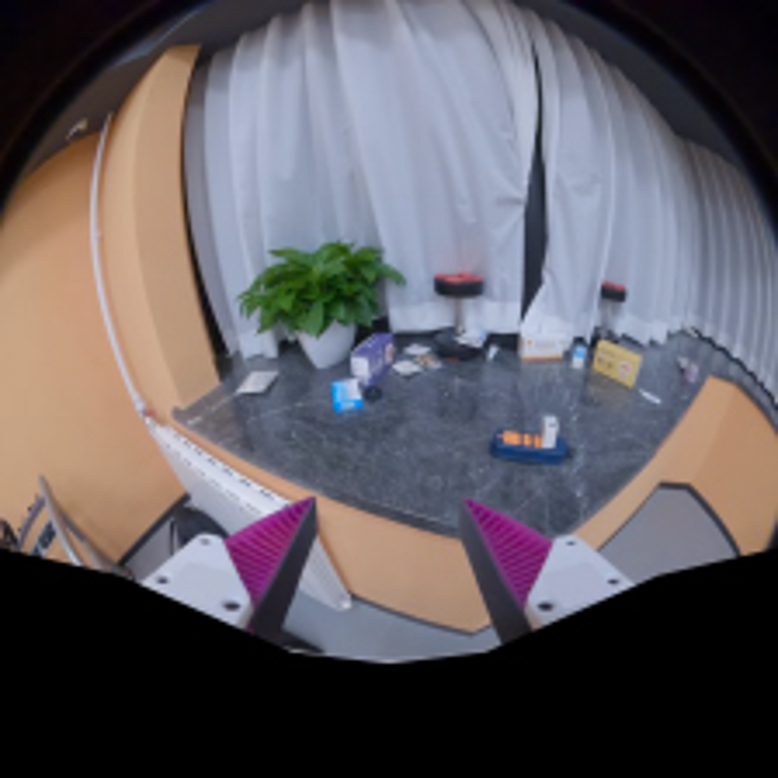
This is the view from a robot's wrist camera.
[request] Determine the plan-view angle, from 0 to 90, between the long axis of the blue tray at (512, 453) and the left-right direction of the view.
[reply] 19 deg.
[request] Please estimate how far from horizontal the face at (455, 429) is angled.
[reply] 0 deg.
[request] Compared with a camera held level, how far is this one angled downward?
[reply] 32 deg.
